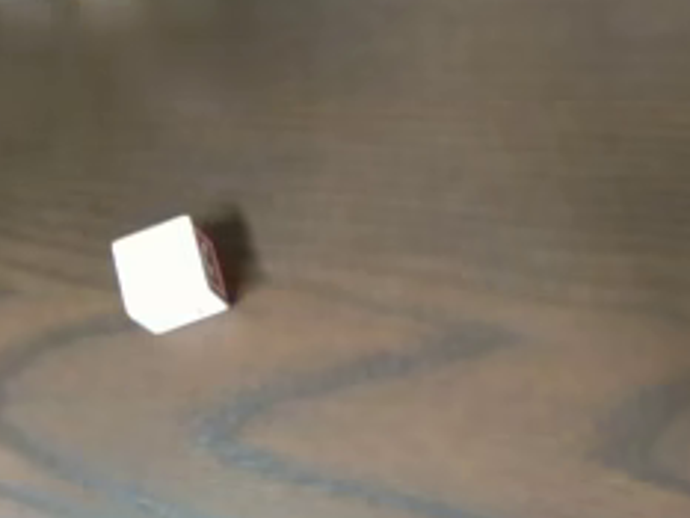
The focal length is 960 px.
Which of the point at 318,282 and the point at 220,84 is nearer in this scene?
the point at 318,282

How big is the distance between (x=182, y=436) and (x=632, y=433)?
15.4cm

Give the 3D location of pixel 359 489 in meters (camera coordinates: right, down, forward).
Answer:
(0.004, 0.078, 0.329)

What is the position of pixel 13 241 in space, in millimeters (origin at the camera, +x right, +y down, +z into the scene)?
(-137, -7, 386)

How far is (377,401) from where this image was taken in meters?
0.34

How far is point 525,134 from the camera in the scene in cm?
35.9

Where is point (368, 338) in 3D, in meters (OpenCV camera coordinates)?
(0.008, 0.028, 0.345)

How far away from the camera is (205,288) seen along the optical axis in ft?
1.10

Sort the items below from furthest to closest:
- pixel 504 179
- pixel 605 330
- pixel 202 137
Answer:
pixel 202 137, pixel 504 179, pixel 605 330

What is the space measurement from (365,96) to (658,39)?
0.11m

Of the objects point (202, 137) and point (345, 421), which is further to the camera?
point (202, 137)

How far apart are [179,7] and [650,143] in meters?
0.20

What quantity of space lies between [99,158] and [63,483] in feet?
0.43

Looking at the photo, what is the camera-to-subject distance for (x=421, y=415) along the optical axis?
333 millimetres

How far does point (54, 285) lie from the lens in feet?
1.23

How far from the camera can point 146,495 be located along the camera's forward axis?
13.46 inches

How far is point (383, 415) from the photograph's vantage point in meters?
0.34

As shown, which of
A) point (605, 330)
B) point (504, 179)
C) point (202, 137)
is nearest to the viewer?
point (605, 330)

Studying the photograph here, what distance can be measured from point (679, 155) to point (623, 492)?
0.12 meters

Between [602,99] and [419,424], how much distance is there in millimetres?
136

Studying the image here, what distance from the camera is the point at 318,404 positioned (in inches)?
13.43

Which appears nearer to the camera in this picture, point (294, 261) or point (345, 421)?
point (345, 421)

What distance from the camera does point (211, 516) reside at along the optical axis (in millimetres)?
335
